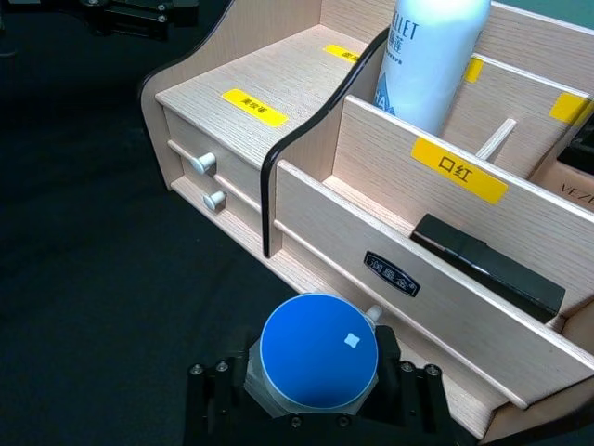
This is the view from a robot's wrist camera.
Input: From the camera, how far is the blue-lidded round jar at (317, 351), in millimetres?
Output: 163 mm.
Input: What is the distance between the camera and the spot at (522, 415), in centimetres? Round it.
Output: 16 cm.
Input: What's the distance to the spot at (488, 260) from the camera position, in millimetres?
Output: 188 mm.
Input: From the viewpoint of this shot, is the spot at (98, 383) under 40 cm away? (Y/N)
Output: Y.
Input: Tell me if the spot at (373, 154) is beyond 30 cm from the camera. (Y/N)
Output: N.
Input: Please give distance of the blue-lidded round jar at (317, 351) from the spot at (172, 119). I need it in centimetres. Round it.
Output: 18 cm.
